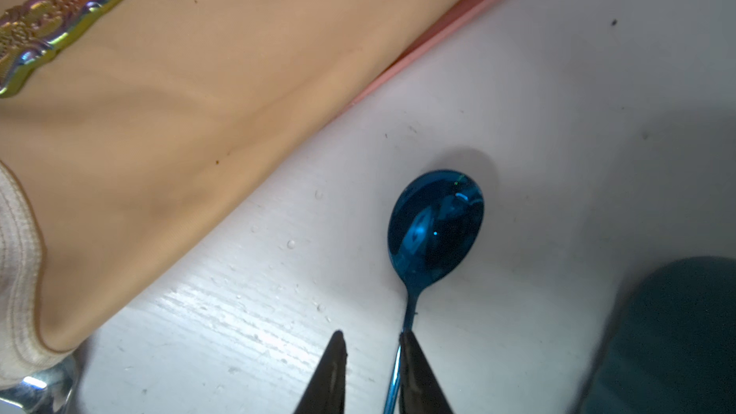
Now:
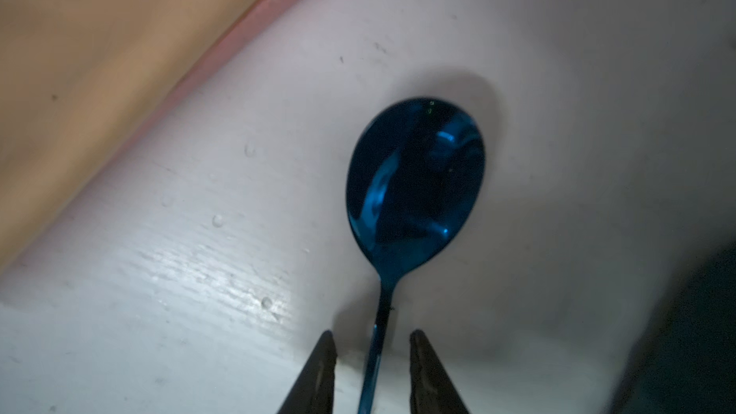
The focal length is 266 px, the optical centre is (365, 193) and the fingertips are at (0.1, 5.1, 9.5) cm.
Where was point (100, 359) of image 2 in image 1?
[188, 350]
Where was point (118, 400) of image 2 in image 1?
[197, 385]
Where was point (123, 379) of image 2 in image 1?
[203, 368]
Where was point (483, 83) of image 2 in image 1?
[483, 156]
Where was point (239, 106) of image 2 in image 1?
[314, 164]
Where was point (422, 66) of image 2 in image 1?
[442, 142]
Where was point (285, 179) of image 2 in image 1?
[342, 215]
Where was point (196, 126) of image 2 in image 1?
[283, 177]
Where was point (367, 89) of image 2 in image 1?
[402, 156]
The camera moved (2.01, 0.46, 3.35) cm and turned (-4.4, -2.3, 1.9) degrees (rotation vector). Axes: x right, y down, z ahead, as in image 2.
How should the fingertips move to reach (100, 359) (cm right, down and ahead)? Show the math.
Match in image 1: (188, 350)
Lens distortion: small
With the camera's turn undone = (188, 350) rotated by (4.4, 2.3, -1.9) degrees = (214, 325)
Disparity in x = 214 − 100 = 114 px
Pixels from centre = 214 − 365 = -151 px
Depth = (focal length × move right − pixels from centre × move ahead) / disparity = (266 × 2.01 − (-151) × 3.35) / 114 = (534.66 − (-505.85)) / 114 = 1040.51 / 114 = 9.1 cm
Right of the camera ≈ -9.2 cm
Down from the camera ≈ 5.3 cm
Offset = (right, down, depth) − fingertips = (-9.2, 5.3, 9.1) − (0.1, 5.1, 9.5) = (-9.3, 0.2, -0.4) cm
Between the fingers? no
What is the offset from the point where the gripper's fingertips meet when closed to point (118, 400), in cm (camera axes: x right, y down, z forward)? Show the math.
Match in image 1: (197, 385)
Lens distortion: small
With the camera's turn undone = (197, 385) rotated by (4.4, 2.3, -1.9) degrees = (225, 356)
Disparity in x = 225 − 118 = 107 px
Pixels from centre = 225 − 365 = -140 px
Depth = (focal length × move right − pixels from centre × move ahead) / disparity = (266 × 2.01 − (-140) × 3.35) / 107 = (534.66 − (-469)) / 107 = 1003.66 / 107 = 9.4 cm
Right of the camera ≈ -8.8 cm
Down from the camera ≈ 6.8 cm
Offset = (right, down, depth) − fingertips = (-8.8, 6.8, 9.4) − (0.1, 5.1, 9.5) = (-8.9, 1.7, -0.1) cm
Between the fingers? no
